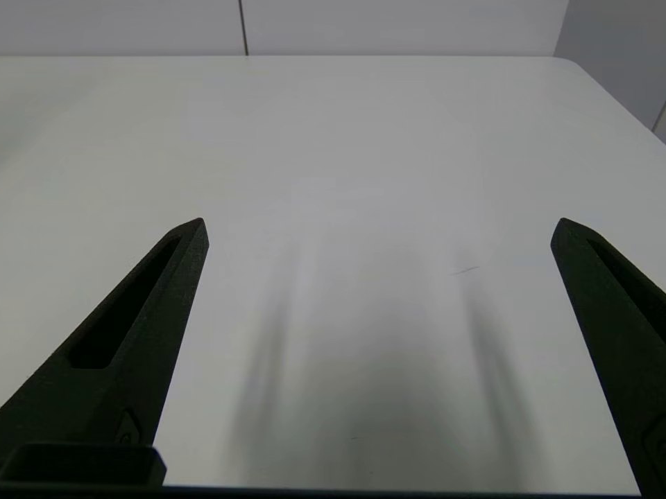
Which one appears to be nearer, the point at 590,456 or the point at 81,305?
the point at 590,456

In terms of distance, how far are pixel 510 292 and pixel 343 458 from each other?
13.9 cm

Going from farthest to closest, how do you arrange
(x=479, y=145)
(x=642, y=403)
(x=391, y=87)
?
(x=391, y=87) > (x=479, y=145) > (x=642, y=403)

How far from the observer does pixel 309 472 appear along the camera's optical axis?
0.187 metres

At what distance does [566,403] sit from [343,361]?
10.9cm

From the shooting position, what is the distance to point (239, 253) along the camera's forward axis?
291 millimetres

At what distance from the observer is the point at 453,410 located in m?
0.210

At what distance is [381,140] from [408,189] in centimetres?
7.9

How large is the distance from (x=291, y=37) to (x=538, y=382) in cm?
50.1

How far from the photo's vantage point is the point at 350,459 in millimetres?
192

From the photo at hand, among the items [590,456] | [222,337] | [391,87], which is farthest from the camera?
[391,87]

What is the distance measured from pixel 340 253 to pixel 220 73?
0.340 meters

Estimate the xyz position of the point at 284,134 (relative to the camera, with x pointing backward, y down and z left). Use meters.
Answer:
(-0.414, -0.106, 0.045)

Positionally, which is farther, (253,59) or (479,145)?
(253,59)

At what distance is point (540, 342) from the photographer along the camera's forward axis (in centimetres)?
23.6

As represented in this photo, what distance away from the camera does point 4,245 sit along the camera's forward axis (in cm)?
29.8

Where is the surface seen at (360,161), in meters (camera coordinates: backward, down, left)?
(-0.376, -0.074, -0.023)

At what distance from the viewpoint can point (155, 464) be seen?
0.221 ft

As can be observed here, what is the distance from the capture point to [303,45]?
1.862ft

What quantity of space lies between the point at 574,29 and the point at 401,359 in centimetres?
50.6

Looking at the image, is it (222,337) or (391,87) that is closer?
(222,337)

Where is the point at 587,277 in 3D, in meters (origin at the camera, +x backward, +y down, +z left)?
(-0.113, 0.007, -0.065)

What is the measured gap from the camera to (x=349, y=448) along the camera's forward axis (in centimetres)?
19.6
